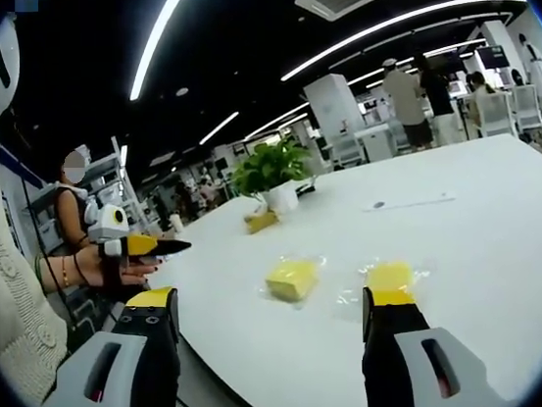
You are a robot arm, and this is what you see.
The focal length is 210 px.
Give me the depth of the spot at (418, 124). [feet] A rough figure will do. 7 feet.
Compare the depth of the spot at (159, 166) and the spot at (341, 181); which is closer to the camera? The spot at (341, 181).
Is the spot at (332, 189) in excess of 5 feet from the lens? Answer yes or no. No.
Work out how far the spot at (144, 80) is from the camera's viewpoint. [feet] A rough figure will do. 6 feet.
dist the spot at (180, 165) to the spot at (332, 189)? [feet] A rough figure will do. 18 feet.
